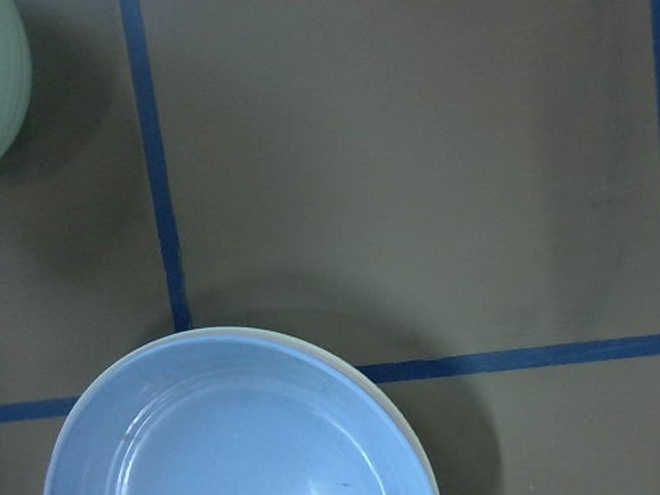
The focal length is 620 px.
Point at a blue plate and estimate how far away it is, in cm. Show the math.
Pixel: (220, 433)
Edge pixels: (47, 483), (434, 483)
Span in pixels = 434 − 47 = 387 px
Real span ≈ 18.7 cm
Distance from the camera = focal length × real span ÷ span in pixels = 620 × 18.7 ÷ 387 = 30.0 cm
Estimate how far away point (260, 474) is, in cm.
31.0
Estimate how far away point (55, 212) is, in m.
0.312
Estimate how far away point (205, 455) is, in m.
0.311
